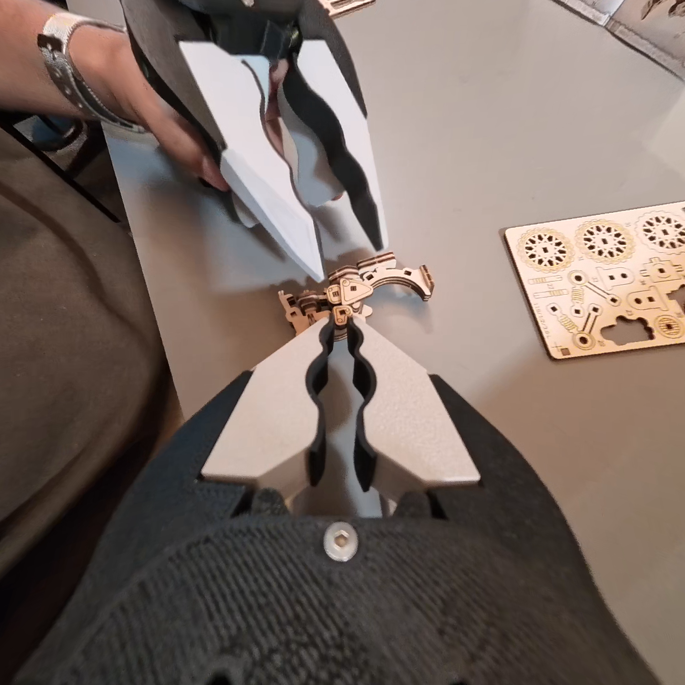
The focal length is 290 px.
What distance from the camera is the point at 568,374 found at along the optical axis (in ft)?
0.52

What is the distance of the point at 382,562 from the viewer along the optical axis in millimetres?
47

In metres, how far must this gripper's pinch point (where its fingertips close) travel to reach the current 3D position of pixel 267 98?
0.12

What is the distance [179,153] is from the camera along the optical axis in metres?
0.16

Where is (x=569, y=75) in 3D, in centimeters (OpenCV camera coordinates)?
(18.7, -22.0, 23.7)

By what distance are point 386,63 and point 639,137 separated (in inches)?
8.35

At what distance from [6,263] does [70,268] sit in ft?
0.10

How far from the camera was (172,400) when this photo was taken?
9.68 inches

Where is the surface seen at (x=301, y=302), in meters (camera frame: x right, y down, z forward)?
(-0.024, -0.023, 0.166)

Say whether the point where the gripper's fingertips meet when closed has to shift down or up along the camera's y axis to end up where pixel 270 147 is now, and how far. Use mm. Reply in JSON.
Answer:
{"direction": "up", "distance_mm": 68}

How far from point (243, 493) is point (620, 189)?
11.23 inches

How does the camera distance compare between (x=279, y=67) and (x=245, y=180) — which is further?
(x=279, y=67)

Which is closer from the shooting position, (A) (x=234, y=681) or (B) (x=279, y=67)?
(A) (x=234, y=681)

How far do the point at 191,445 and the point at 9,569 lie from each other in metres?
0.21

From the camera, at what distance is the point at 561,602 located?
0.04 m

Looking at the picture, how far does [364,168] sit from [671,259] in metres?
0.19

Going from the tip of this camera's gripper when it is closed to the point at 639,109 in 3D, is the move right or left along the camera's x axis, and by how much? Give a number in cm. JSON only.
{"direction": "right", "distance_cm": 22.5}

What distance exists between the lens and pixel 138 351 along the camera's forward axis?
21.6 cm

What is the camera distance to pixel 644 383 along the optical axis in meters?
0.15

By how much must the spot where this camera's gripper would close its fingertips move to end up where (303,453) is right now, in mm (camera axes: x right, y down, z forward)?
(-9, 41, -84)

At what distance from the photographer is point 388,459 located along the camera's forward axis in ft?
0.22

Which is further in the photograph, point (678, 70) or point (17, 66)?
point (678, 70)

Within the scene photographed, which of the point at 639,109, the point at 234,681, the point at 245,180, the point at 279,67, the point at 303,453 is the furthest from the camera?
the point at 639,109

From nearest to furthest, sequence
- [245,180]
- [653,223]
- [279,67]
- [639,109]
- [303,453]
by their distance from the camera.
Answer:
[303,453] < [245,180] < [279,67] < [653,223] < [639,109]

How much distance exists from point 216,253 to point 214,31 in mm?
117

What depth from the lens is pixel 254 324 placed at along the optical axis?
0.19m

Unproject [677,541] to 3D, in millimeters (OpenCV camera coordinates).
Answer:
(152, 91, 131)
